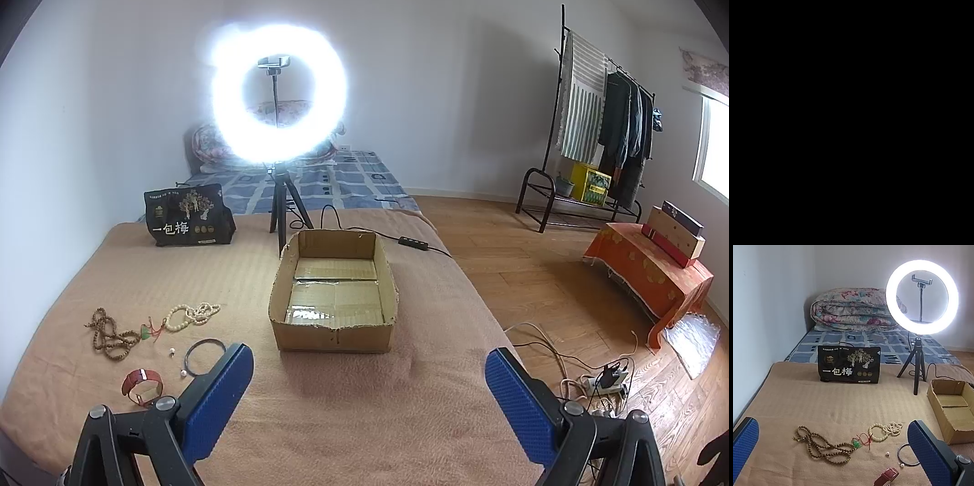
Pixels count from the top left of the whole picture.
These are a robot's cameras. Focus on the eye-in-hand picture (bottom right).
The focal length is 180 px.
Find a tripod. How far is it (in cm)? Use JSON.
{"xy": [917, 356], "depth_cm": 60.3}
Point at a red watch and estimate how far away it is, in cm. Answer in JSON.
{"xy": [885, 479], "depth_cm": 29.0}
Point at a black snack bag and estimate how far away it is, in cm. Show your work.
Position in the image: (849, 364)
Edge pixels: (817, 363), (880, 365)
Span in the image = √((880 - 817)² + (365 - 363)²) = 63 px
Actual span ≈ 23.6 cm
Distance = focal length × actual span / span in the image = 180 × 23.6 / 63 = 67.4 cm
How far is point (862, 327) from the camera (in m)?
1.358
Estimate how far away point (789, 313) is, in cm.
99.0
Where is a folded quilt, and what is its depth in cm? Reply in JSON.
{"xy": [851, 309], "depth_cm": 129.9}
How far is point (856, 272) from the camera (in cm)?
155.8
